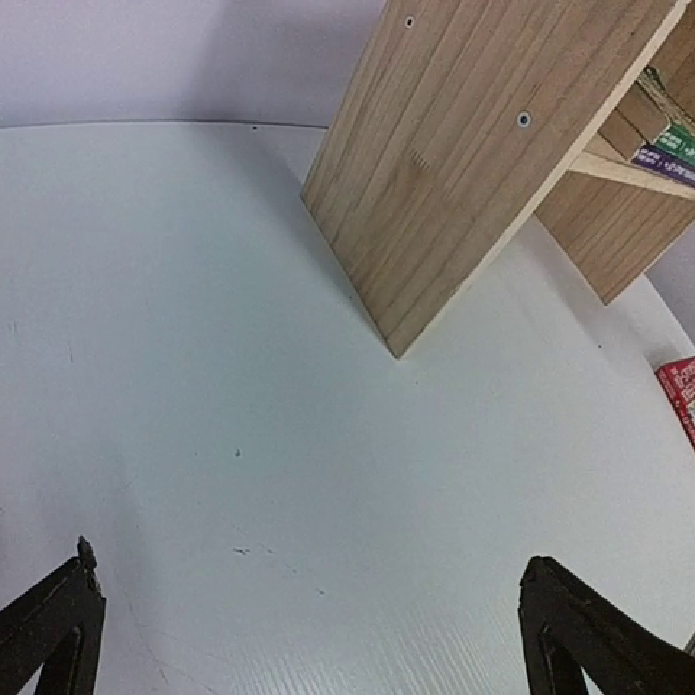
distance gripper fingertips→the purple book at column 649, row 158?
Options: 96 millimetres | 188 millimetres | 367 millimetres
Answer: 367 millimetres
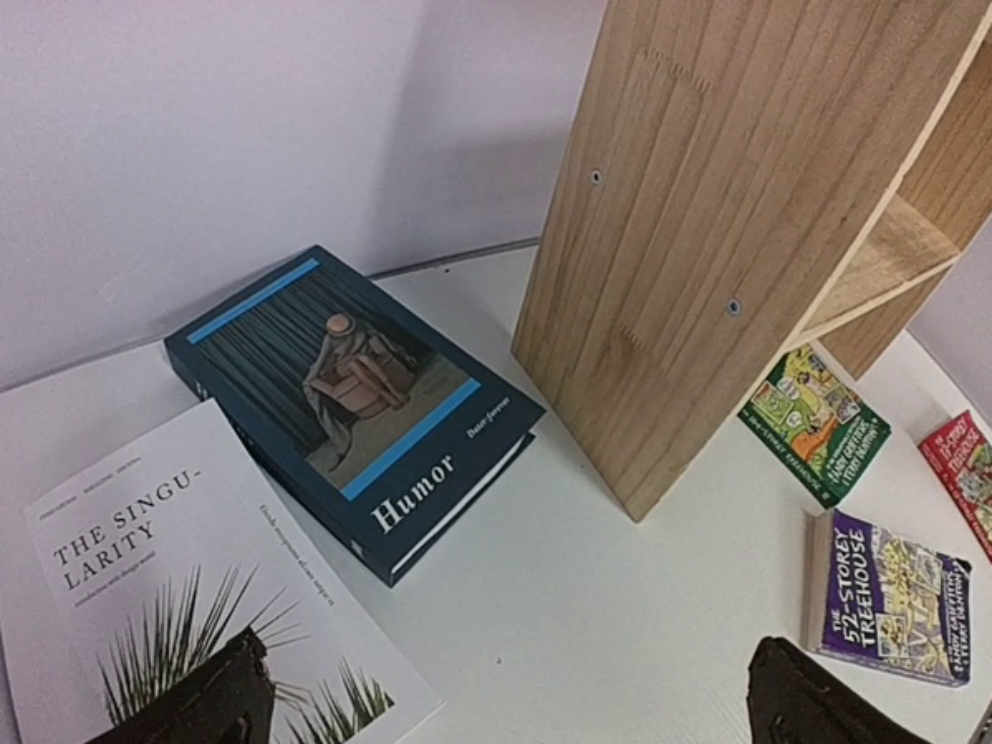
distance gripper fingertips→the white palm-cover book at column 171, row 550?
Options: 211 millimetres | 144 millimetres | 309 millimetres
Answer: 309 millimetres
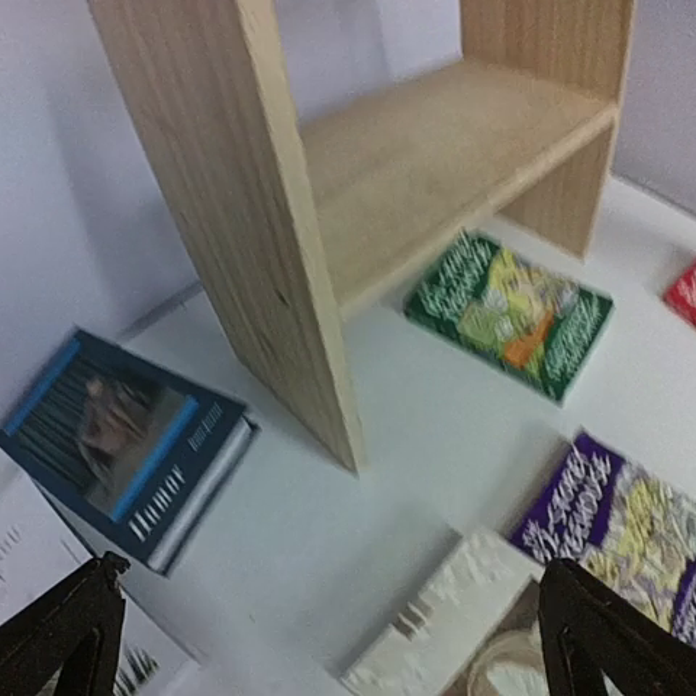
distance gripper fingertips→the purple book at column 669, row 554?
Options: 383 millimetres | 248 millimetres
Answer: 383 millimetres
